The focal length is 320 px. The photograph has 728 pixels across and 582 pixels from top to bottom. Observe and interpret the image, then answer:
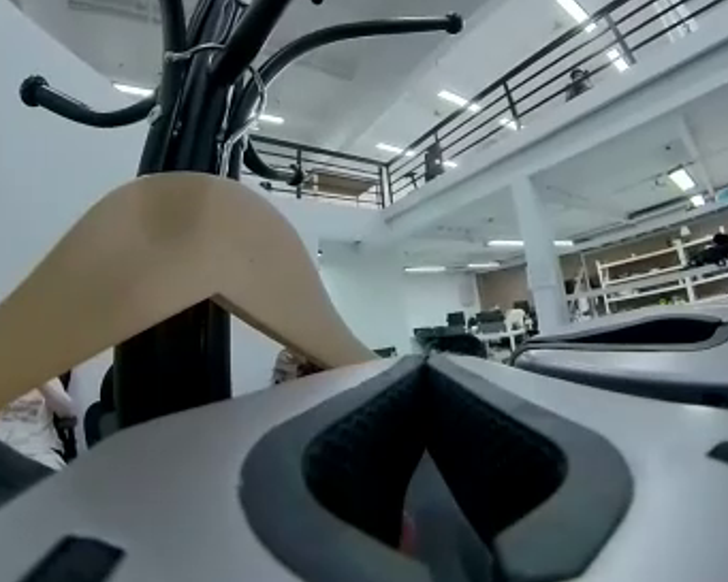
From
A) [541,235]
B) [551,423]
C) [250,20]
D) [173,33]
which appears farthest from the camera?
[541,235]

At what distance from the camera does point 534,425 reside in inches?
2.67

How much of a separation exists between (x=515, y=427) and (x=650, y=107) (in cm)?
307.1

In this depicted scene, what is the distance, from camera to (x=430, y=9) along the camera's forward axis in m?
3.475

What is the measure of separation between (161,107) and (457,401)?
0.694 ft

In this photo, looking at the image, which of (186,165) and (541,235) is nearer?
(186,165)

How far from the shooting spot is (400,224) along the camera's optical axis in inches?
189.03

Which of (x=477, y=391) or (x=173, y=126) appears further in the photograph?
(x=173, y=126)

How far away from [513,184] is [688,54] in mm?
2009

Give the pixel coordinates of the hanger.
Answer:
(144,263)

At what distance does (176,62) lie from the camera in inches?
6.20

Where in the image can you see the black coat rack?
(199, 41)

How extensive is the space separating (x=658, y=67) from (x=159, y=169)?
3112mm

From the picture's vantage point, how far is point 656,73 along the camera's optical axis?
57.53 inches

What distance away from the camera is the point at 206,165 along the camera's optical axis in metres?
0.175

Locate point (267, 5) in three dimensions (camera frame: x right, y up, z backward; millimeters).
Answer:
(-47, 116, -101)

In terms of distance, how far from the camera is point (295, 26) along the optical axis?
13.324 ft

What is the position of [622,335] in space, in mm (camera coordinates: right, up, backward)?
(118, -28, -125)

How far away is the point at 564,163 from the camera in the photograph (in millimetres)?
2566
